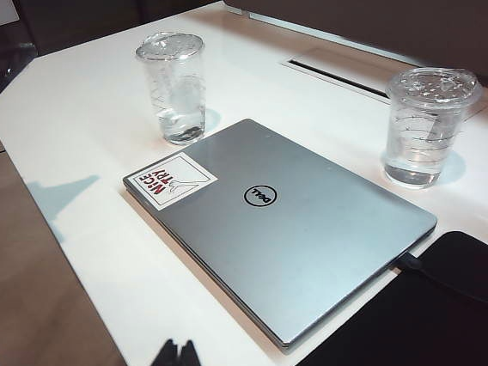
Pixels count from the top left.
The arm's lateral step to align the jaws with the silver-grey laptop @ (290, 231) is 3 in to the right.
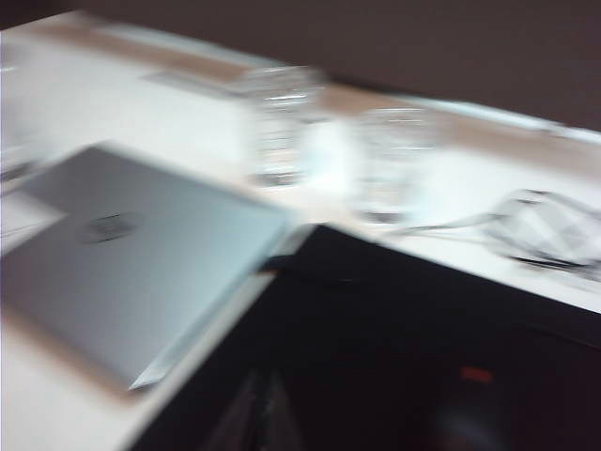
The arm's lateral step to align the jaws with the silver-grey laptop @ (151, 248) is 6 in to the left.
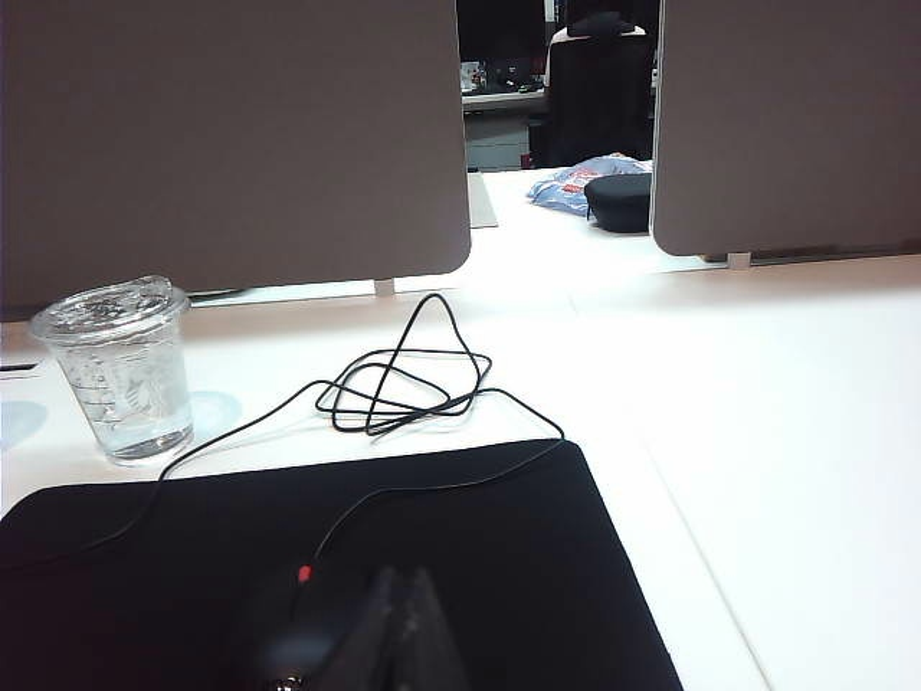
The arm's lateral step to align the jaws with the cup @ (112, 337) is 9 in to the left.
